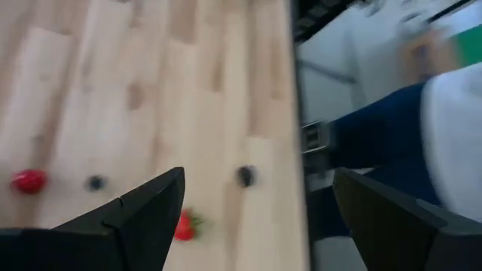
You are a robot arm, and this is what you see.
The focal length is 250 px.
Operator: Align with the red toy strawberry @ (x=28, y=181): left or right?
Options: left | right
Robot: left
Operator: In the tool frame, what's the up-or-down component of the offset to the red toy strawberry @ (x=28, y=181) from the tool axis?
Options: down 5 cm | up 5 cm
Robot: down 5 cm
Operator: How far should I advance the hand so its fingertips are level with the red toy strawberry @ (x=28, y=181)?
Options: 17 cm | 36 cm | 8 cm | 76 cm
Robot: 8 cm
